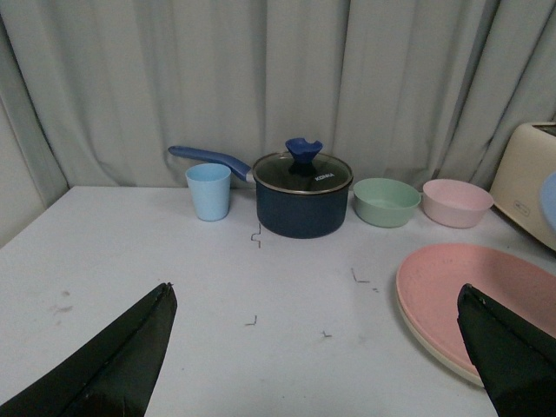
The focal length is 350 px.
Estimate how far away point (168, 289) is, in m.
0.10
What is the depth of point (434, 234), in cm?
58.7
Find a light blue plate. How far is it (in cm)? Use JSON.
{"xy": [549, 186], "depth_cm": 47.2}
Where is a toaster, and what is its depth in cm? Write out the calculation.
Position in the image: (527, 161)
Edge pixels: (522, 124), (522, 228)
Size in pixels = 228 − 124 = 104 px
True size ≈ 18.3 cm
Distance = focal length × true size / size in pixels = 350 × 18.3 / 104 = 61.6 cm
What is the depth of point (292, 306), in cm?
44.3
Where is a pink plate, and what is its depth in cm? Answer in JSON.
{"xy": [433, 274], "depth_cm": 47.6}
